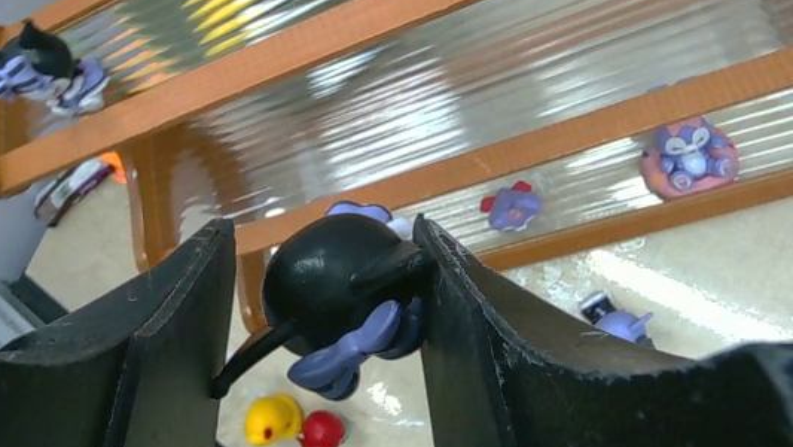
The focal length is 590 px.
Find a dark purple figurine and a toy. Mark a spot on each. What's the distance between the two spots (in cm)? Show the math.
Dark purple figurine: pixel (592, 304), depth ≈ 43.8 cm
Toy: pixel (34, 69), depth ≈ 27.1 cm
Difference in the image plane ≈ 36.8 cm
Depth difference = 43.8 − 27.1 = 16.7 cm
Straight-line distance = √(difference in the image plane² + depth difference²) = √(36.8² + 16.7²) = 40.4 cm
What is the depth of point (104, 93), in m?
0.306
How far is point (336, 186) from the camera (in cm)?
39.4
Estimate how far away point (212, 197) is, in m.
0.431
